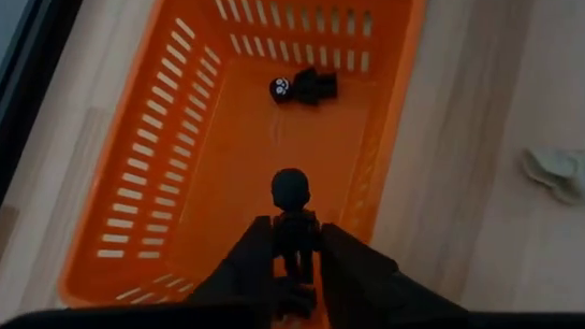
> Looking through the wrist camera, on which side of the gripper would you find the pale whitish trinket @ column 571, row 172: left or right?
Right.
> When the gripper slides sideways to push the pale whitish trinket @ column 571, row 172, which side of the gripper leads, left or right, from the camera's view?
Right.
